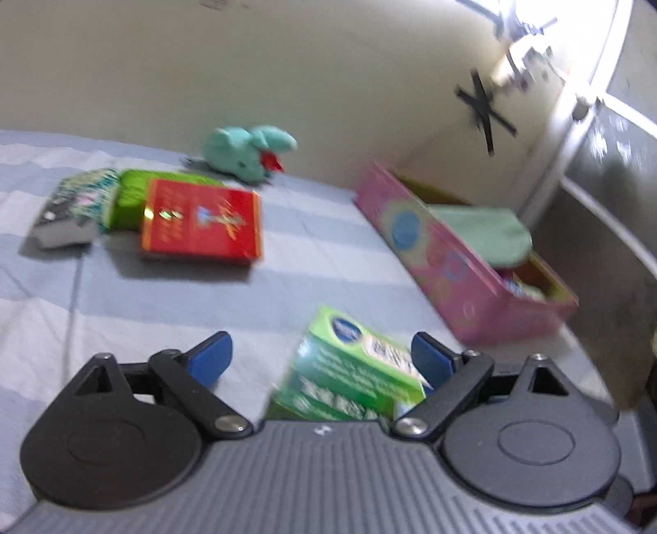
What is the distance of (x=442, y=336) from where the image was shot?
0.265 meters

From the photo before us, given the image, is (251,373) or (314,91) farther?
(314,91)

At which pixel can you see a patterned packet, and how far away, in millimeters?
[72,204], 153 millimeters

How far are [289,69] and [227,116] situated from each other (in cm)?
10.4

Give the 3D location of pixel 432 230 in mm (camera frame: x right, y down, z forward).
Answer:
(120, -38, 318)

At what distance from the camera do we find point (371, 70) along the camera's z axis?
1.249 feet

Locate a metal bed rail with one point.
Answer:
(602, 213)

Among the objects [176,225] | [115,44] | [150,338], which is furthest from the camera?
[115,44]

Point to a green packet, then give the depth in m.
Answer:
(131, 196), 0.194 m

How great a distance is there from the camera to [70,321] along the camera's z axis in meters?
0.123

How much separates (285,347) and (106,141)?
0.355m

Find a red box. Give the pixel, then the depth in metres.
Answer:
(201,219), 0.195 metres

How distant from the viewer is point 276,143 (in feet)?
1.119

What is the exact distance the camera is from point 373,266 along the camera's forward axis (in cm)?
31.6

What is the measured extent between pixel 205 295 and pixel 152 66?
12.13 inches

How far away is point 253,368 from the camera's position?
161mm

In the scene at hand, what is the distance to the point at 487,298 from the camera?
24.8cm

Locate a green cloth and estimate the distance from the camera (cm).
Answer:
(484,233), 41.4 cm

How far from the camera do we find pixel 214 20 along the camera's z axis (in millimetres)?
265

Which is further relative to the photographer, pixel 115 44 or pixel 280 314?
pixel 115 44

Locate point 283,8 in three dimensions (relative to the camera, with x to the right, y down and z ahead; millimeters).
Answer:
(-49, -325, 282)

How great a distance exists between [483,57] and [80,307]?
0.655m

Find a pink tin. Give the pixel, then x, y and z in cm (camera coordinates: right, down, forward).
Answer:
(460, 254), at (13.6, -1.0, 28.1)
